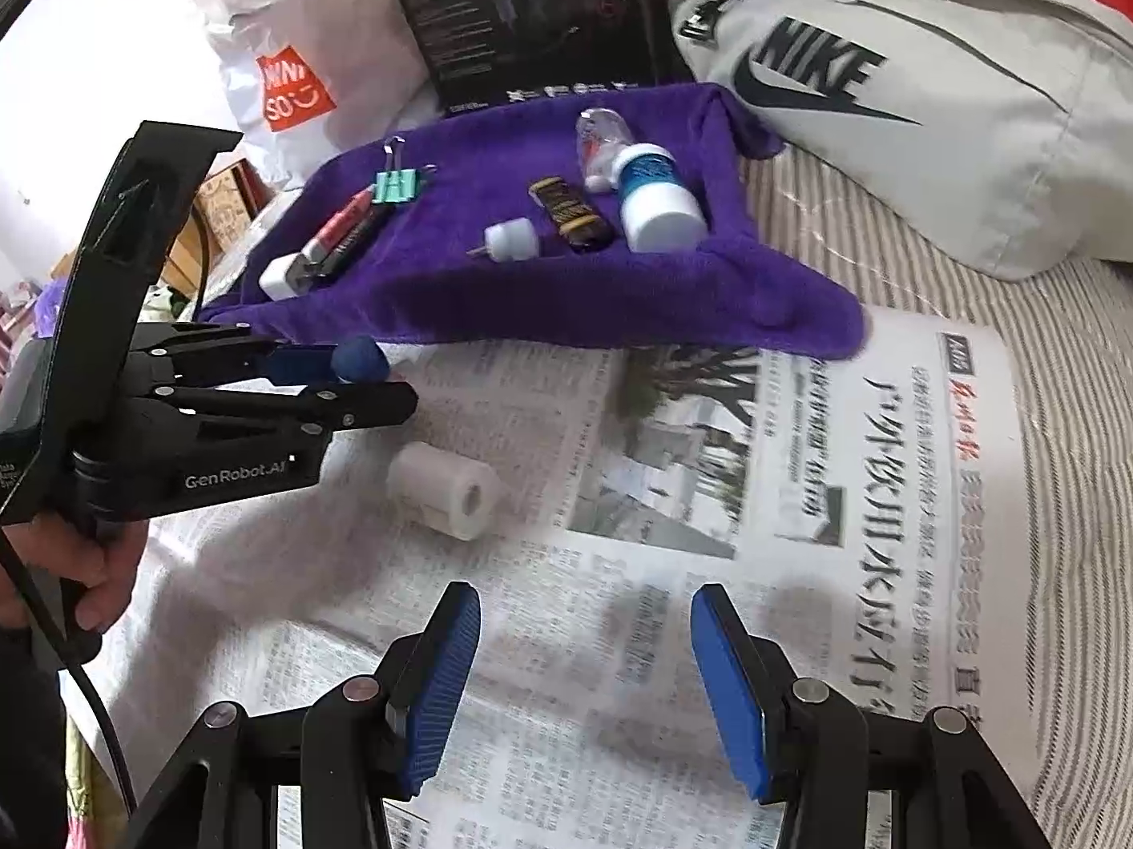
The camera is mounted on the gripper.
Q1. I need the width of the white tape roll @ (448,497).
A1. roughly 2.8 cm

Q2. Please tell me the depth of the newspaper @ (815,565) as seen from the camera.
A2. Estimated at 15.0 cm.

